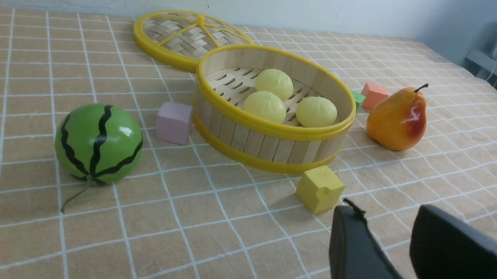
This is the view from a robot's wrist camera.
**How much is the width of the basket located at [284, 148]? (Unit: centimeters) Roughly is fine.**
I'd say 19 centimetres.

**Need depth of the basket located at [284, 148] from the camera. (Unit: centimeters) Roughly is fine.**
The basket located at [284, 148] sits about 41 centimetres away.

